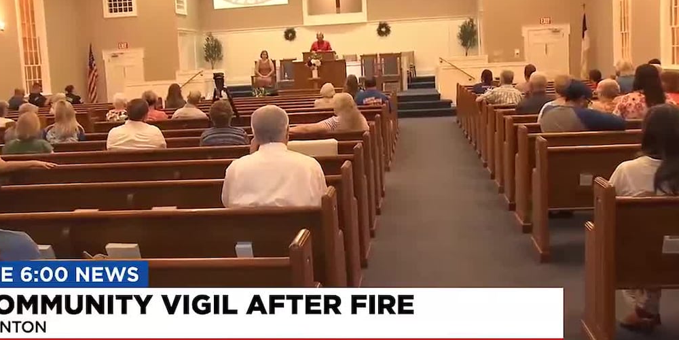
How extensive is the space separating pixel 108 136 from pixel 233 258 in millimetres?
3665

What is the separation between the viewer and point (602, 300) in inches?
113

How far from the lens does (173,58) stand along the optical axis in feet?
54.1

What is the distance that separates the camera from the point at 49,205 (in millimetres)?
3743

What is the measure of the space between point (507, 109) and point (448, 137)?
3.73m

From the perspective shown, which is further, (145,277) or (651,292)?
(651,292)

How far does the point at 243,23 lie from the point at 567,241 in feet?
47.1

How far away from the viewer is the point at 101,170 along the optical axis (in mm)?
4287

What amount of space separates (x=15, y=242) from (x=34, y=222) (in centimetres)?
81

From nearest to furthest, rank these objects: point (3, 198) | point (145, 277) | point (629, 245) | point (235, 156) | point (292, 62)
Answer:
point (145, 277) → point (629, 245) → point (3, 198) → point (235, 156) → point (292, 62)

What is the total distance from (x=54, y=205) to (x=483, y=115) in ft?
15.6

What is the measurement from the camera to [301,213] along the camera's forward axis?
2.82m

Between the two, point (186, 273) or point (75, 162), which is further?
point (75, 162)

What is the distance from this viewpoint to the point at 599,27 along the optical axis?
15.3m

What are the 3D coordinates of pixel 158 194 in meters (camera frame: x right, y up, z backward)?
(-0.88, -0.12, -3.63)

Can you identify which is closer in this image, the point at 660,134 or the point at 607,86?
the point at 660,134

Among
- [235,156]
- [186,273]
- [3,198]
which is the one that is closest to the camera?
[186,273]

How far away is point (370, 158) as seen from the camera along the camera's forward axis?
5114mm

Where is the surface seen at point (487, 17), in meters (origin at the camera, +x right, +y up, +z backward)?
(3.09, 3.18, -15.76)

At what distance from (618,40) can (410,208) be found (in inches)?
396

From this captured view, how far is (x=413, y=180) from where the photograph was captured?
6.92 meters

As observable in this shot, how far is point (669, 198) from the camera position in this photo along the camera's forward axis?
2.76 meters

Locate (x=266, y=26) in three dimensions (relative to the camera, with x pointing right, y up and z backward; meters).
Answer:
(-1.74, 3.42, -17.89)
